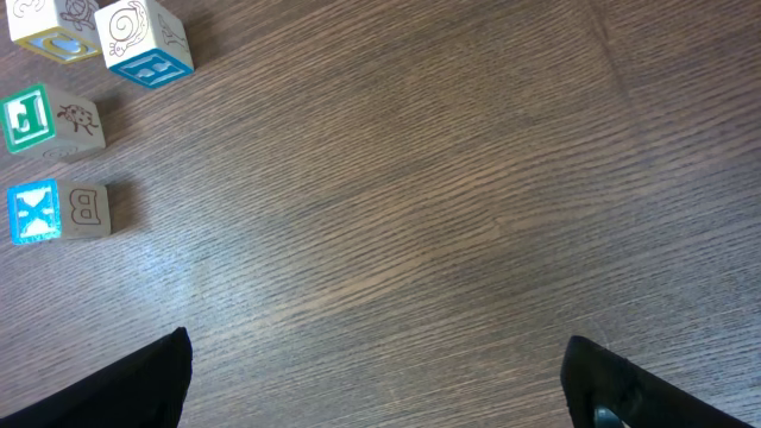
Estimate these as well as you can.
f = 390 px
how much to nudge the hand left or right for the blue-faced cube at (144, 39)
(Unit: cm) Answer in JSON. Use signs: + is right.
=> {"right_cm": -11.5}
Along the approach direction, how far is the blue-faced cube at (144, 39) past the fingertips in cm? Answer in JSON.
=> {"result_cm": 13.4}
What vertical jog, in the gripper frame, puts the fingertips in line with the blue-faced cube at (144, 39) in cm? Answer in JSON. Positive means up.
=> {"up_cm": 7.0}
